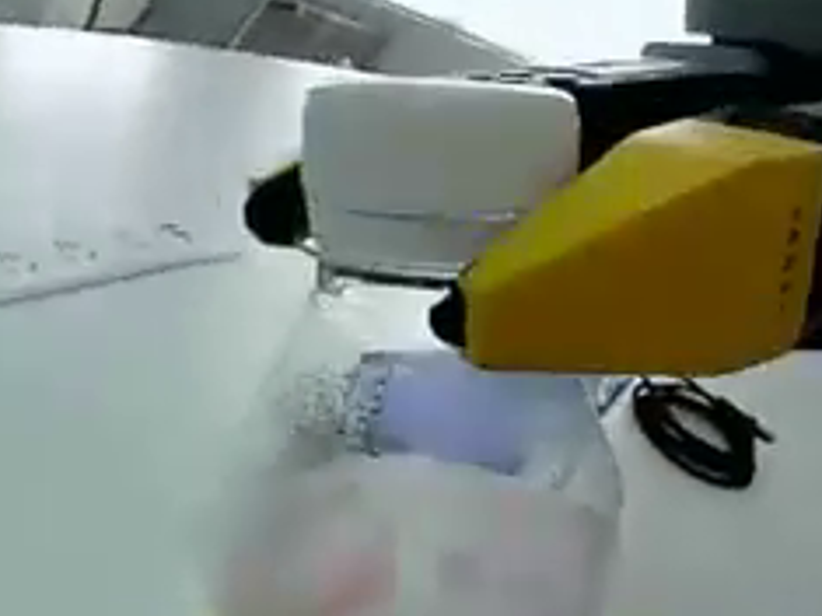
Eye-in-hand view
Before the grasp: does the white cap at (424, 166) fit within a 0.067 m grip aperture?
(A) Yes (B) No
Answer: A
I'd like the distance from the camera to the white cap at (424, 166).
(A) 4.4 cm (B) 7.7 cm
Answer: B
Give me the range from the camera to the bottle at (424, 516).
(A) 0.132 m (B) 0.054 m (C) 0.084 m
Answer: C
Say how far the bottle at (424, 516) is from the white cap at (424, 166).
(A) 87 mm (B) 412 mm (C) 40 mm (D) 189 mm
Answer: C
